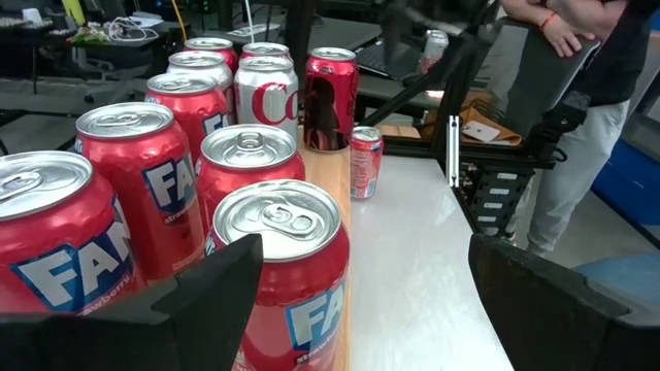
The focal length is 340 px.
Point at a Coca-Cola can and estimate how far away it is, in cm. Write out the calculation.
Location: (266, 78)
Opposite edges: (235, 96), (296, 98)
Span in pixels = sqrt((296 - 235)**2 + (98 - 96)**2) = 61 px
Physical span ~ 6.0 cm
Depth = focal length * physical span / span in pixels = 340 * 6.0 / 61 = 33.4 cm
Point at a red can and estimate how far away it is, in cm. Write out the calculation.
Location: (331, 72)
Opposite edges: (326, 151), (334, 47)
Span in pixels = sqrt((334 - 326)**2 + (151 - 47)**2) = 104 px
Physical span ~ 12.7 cm
Depth = focal length * physical span / span in pixels = 340 * 12.7 / 104 = 41.5 cm
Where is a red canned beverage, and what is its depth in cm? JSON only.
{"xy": [67, 266], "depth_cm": 14.7}
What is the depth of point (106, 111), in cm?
21.2
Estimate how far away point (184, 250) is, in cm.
25.1
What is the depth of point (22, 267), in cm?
13.6
